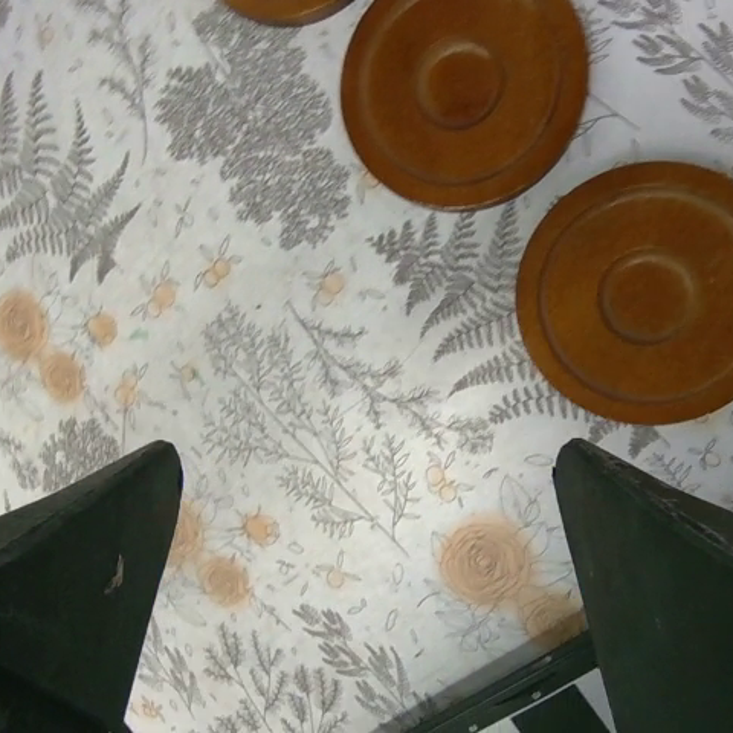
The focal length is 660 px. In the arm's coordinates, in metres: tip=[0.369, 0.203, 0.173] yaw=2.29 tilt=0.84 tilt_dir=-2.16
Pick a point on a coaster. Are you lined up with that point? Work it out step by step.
Coaster: at (654, 271)
Where the gripper would land if lowered straight down: (470, 387)
Gap right in the image ≈ 0.078 m
Gap up in the image ≈ 0.051 m
Image right, in the arm's axes = (cos(yaw), sin(yaw)) = (cos(2.29), sin(2.29)) = (-0.659, 0.752)
Image up, in the arm's axes = (-sin(yaw), cos(yaw)) = (-0.752, -0.659)
Move = gap right × image right + gap up × image up = 0.078 × (-0.659, 0.752) + 0.051 × (-0.752, -0.659) = (-0.090, 0.025) m
New position = tip + move = (0.369, 0.203) + (-0.090, 0.025) = (0.279, 0.228) m
Length of the move = √((-0.090)² + 0.025²) = 0.093 m
Lined up (within 0.02 m)? 0.093 ≥ 0.02, so no
